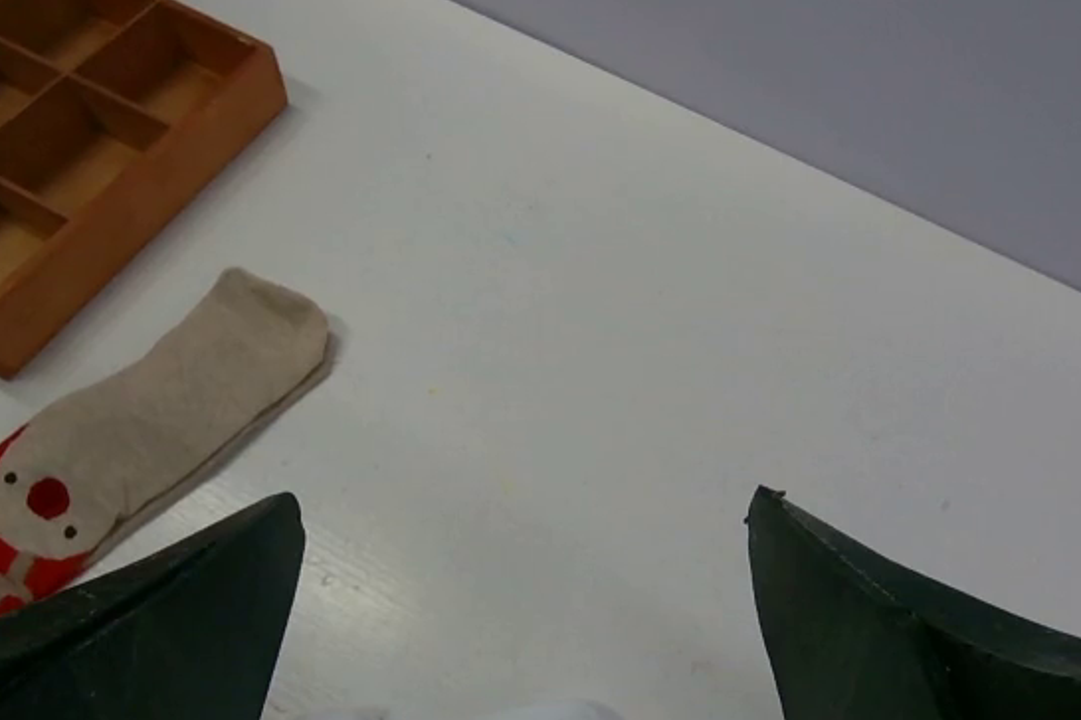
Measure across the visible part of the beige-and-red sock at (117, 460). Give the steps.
Real size ≈ 8.0 cm
Edge pixels: (68, 396), (157, 512)
Size in pixels = √((157 − 68)² + (512 − 396)²) = 146 px
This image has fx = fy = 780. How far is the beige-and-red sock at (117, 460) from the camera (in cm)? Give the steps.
Distance from the camera = focal length × real size / size in pixels = 780 × 8.0 / 146 = 42.7 cm
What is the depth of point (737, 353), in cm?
48.6
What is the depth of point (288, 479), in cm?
42.5
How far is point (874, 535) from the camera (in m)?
0.44
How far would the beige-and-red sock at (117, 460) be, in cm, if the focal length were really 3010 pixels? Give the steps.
Distance from the camera = focal length × real size / size in pixels = 3010 × 8.0 / 146 = 164.9 cm
